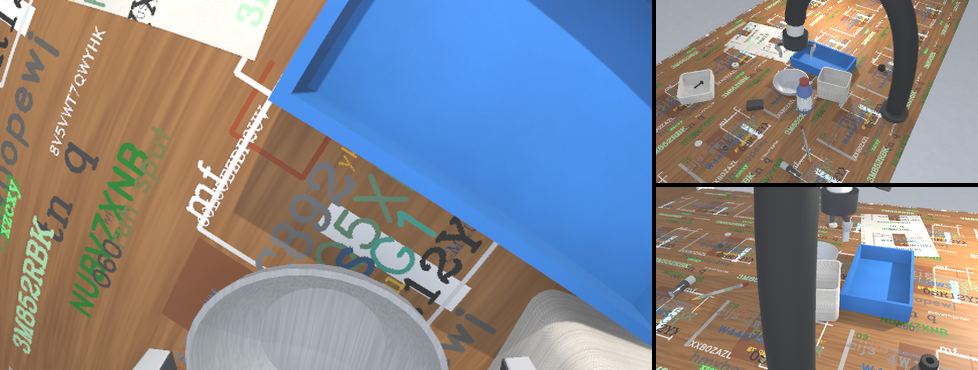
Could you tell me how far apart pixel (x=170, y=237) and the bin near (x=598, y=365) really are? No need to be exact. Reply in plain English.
Straight line: 210 mm.

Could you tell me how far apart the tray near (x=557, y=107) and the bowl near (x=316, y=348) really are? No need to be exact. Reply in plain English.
Straight line: 170 mm.

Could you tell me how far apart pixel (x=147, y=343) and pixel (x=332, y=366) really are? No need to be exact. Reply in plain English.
Straight line: 115 mm.

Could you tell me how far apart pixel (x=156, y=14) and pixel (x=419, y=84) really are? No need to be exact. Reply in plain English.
Straight line: 125 mm.

